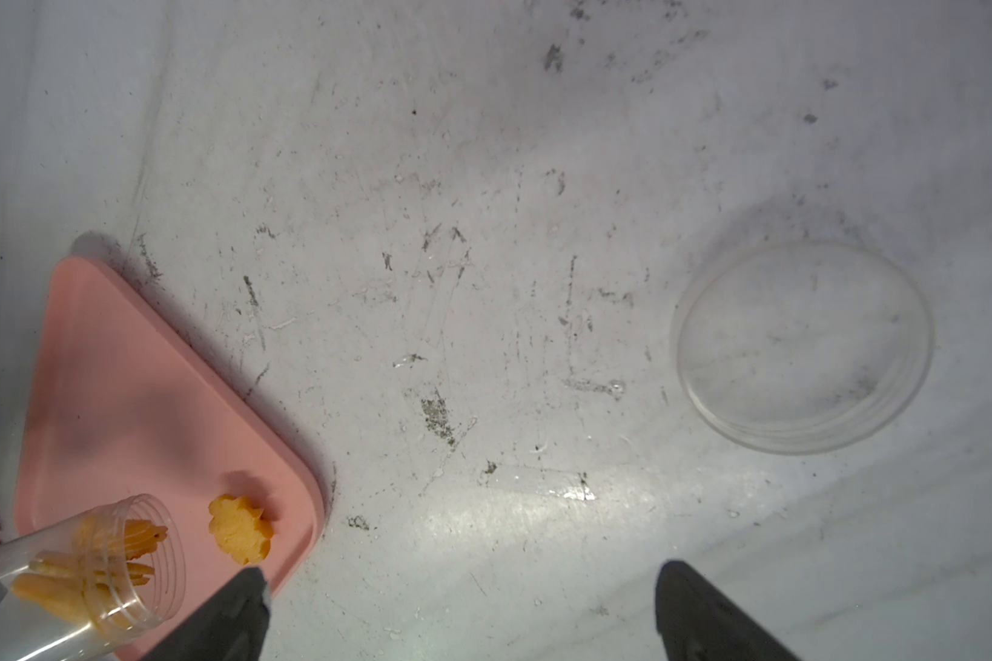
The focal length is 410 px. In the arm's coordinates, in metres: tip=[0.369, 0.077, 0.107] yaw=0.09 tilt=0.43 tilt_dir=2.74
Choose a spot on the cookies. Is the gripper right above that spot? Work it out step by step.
Cookies: pixel (94, 566)
Where the gripper would land: (541, 425)
Error right in the picture: about -0.205 m
Error up in the picture: about -0.077 m
Picture right, in the arm's axes = (cos(yaw), sin(yaw)) = (cos(0.09), sin(0.09)) = (0.996, 0.090)
Picture up, in the arm's axes = (-sin(yaw), cos(yaw)) = (-0.090, 0.996)
Move = error right * picture right + error up * picture up = -0.205 * (0.996, 0.090) + (-0.077) * (-0.090, 0.996) = (-0.197, -0.095) m
Goal = tip + move = (0.369, 0.077) + (-0.197, -0.095) = (0.172, -0.018) m
Length of the move = sqrt((-0.197)^2 + (-0.095)^2) = 0.219 m
Lined up (within 0.02 m)? 0.219 >= 0.02, so no
